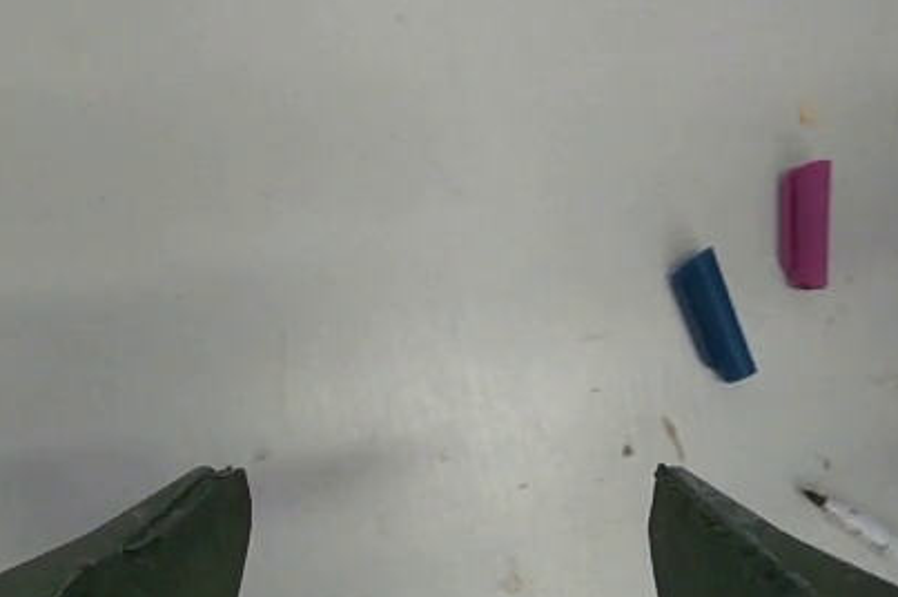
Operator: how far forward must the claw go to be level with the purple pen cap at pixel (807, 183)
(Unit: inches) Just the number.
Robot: 5.8
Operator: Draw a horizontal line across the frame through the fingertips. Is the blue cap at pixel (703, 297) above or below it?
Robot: Above.
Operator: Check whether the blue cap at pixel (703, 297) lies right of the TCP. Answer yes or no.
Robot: Yes.
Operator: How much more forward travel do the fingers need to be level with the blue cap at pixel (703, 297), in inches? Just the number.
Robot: 4.4
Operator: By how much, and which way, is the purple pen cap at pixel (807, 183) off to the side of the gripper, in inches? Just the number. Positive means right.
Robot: +4.5
